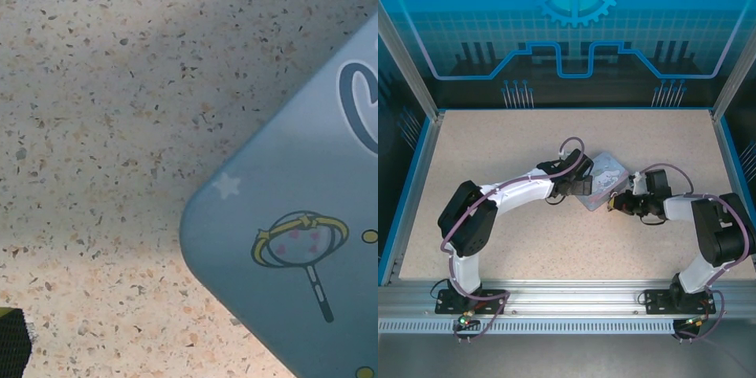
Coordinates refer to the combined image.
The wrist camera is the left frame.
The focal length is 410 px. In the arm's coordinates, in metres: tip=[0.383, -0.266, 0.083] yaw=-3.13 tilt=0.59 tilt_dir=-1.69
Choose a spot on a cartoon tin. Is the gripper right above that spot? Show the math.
Cartoon tin: at (376, 192)
Where the gripper would land: (209, 287)
Error right in the image ≈ 0.034 m
Error up in the image ≈ 0.032 m
Image right, in the arm's axes = (cos(yaw), sin(yaw)) = (cos(-3.13), sin(-3.13)) = (-1.000, -0.012)
Image up, in the arm's axes = (-sin(yaw), cos(yaw)) = (0.012, -1.000)
Move = error right × image right + error up × image up = 0.034 × (-1.000, -0.012) + 0.032 × (0.012, -1.000) = (-0.034, -0.032) m
Target = tip + move = (0.383, -0.266) + (-0.034, -0.032) = (0.349, -0.298) m
Distance to move = √((-0.034)² + (-0.032)²) = 0.047 m
Lined up (within 0.02 m)? 0.047 ≥ 0.02, so no
